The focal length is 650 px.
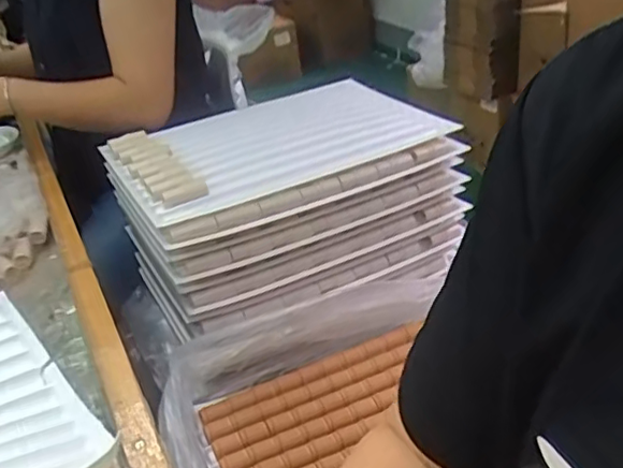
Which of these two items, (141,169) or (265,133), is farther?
(265,133)

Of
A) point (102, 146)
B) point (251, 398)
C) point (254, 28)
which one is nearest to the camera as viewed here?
point (251, 398)

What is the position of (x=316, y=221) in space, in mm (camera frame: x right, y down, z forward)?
(6, -16, 857)

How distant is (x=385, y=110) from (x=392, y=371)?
16.07 inches

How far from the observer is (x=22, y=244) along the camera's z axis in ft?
2.627

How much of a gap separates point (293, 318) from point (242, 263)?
0.364 ft

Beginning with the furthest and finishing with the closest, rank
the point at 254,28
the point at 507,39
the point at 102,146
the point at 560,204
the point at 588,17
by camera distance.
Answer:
the point at 507,39 → the point at 254,28 → the point at 588,17 → the point at 102,146 → the point at 560,204

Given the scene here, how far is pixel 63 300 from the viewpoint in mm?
732

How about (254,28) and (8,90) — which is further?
(254,28)

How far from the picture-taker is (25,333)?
589 mm

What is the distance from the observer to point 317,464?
2.420 ft

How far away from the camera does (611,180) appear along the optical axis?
0.735 feet

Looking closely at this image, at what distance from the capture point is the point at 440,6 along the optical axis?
2567mm

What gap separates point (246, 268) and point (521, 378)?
0.595 metres

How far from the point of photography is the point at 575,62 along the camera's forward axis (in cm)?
25.1

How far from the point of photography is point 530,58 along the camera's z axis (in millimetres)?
2019

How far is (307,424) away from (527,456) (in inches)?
21.91

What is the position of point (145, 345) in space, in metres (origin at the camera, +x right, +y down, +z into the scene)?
(-0.247, 0.165, 0.963)

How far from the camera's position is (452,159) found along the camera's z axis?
3.067 ft

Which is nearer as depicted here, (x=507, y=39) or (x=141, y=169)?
(x=141, y=169)

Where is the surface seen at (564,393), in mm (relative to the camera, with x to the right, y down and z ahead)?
(94, 59, 239)

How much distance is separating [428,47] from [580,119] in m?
2.468

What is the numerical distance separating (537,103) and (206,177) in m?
0.630
